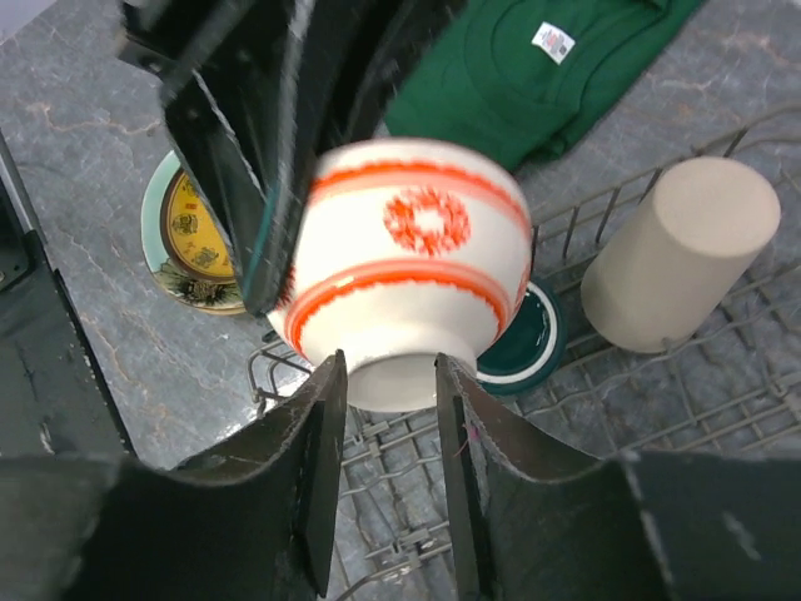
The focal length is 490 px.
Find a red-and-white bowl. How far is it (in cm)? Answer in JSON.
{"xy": [413, 262], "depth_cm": 14.6}
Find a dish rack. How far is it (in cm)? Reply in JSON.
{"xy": [721, 393], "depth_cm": 35.2}
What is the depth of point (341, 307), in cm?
15.0
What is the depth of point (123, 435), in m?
0.45
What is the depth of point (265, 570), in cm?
8.0
